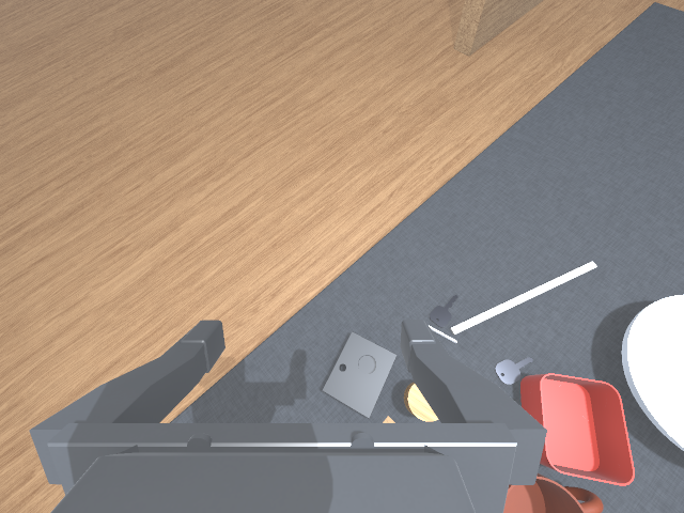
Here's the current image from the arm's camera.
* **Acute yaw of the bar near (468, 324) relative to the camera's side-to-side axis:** 23 deg
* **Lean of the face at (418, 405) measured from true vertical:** 90 deg
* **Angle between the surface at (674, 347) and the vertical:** 90 deg
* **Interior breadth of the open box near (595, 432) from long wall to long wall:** 7 cm
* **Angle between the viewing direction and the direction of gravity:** 25 deg
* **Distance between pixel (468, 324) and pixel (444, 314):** 3 cm
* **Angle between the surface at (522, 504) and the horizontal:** 0 deg
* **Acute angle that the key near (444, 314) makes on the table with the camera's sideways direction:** 47 deg
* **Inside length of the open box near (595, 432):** 9 cm
